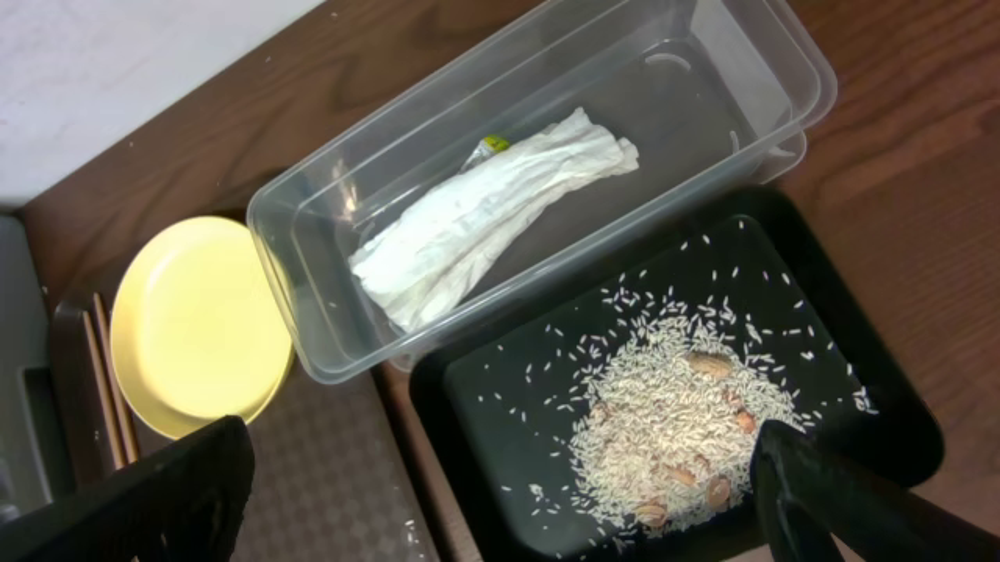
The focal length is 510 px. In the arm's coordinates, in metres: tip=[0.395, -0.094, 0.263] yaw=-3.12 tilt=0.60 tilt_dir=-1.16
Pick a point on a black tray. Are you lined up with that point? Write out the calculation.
Black tray: at (494, 447)
Where the gripper would land if lowered straight down: (596, 376)
Gap right in the image ≈ -0.073 m
Gap up in the image ≈ -0.051 m
Image right, in the arm's axes = (cos(yaw), sin(yaw)) = (cos(-3.12), sin(-3.12)) = (-1.000, -0.022)
Image up, in the arm's axes = (-sin(yaw), cos(yaw)) = (0.022, -1.000)
Move = gap right · image right + gap up · image up = -0.073 · (-1.000, -0.022) + (-0.051) · (0.022, -1.000) = (0.072, 0.053) m
Target = tip + move = (0.395, -0.094) + (0.072, 0.053) = (0.467, -0.041) m
Distance to move = √(0.072² + 0.053²) = 0.089 m
Lined up (within 0.02 m)? 0.089 ≥ 0.02, so no
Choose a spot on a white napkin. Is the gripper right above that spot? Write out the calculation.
White napkin: at (422, 264)
Where the gripper would land if lowered straight down: (596, 376)
Gap right in the image ≈ -0.112 m
Gap up in the image ≈ 0.076 m
Image right, in the arm's axes = (cos(yaw), sin(yaw)) = (cos(-3.12), sin(-3.12)) = (-1.000, -0.022)
Image up, in the arm's axes = (-sin(yaw), cos(yaw)) = (0.022, -1.000)
Move = gap right · image right + gap up · image up = -0.112 · (-1.000, -0.022) + 0.076 · (0.022, -1.000) = (0.114, -0.074) m
Target = tip + move = (0.395, -0.094) + (0.114, -0.074) = (0.509, -0.168) m
Distance to move = √(0.114² + (-0.074)²) = 0.136 m
Lined up (within 0.02 m)? 0.136 ≥ 0.02, so no
